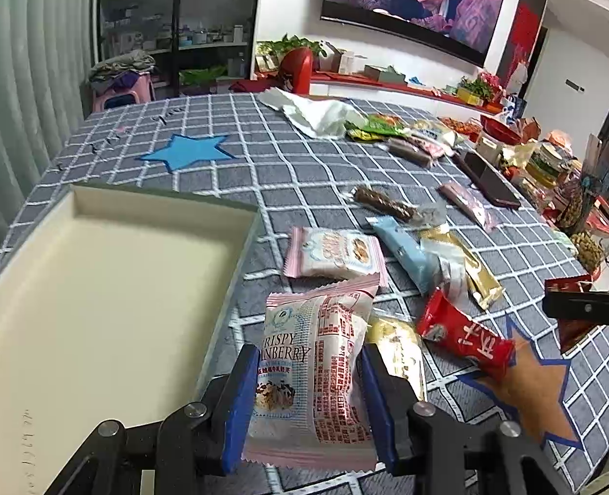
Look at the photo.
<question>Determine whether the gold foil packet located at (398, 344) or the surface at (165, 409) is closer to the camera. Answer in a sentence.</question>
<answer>I'd say the surface at (165, 409).</answer>
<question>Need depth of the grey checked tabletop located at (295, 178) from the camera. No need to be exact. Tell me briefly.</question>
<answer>About 33 centimeters from the camera.</answer>
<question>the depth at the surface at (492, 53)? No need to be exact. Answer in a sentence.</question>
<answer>It's about 228 centimeters away.</answer>
